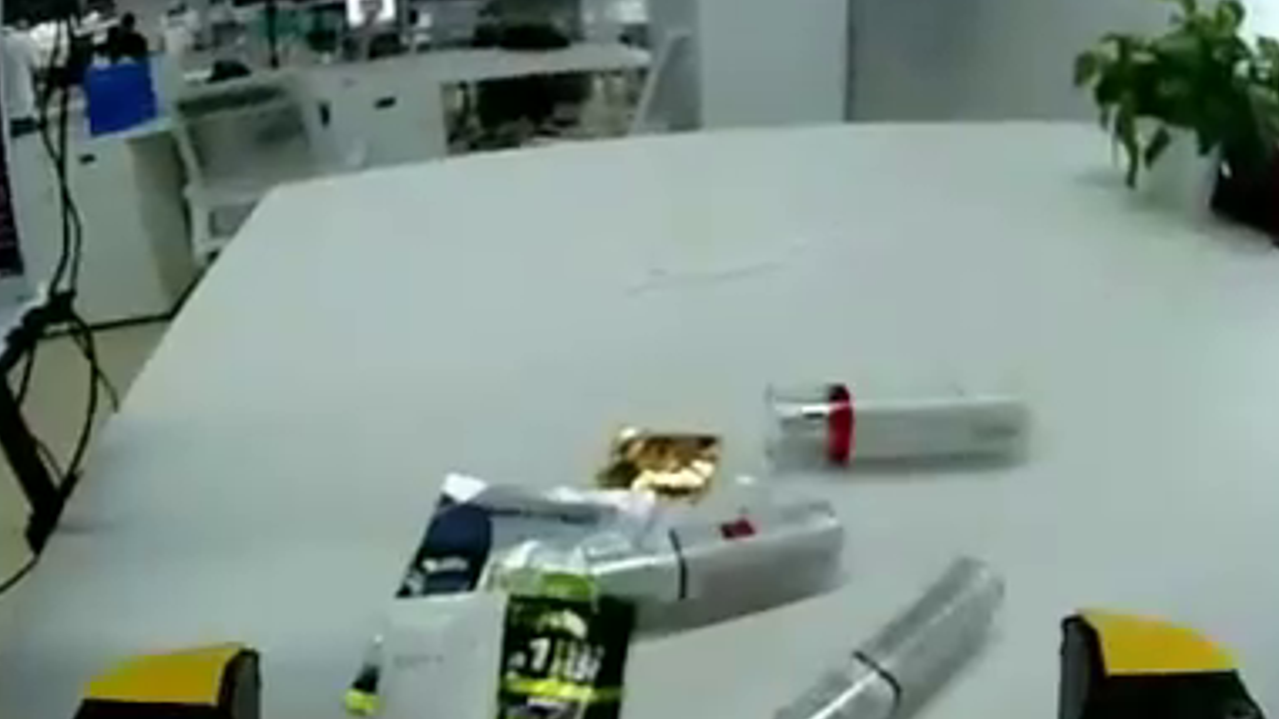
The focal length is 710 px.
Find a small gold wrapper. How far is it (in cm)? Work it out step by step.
Location: (669, 465)
Edge pixels: (607, 459), (718, 469)
Size in the image = sqrt((718 - 607)^2 + (469 - 459)^2) = 111 px
Physical size: about 6.5 cm
Distance from the camera = focal length * physical size / size in the image = 710 * 6.5 / 111 = 41.6 cm
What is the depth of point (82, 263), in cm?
204.9
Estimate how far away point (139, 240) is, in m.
2.108
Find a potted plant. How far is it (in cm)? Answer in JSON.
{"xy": [1200, 85], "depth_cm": 73.6}
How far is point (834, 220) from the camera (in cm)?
79.8
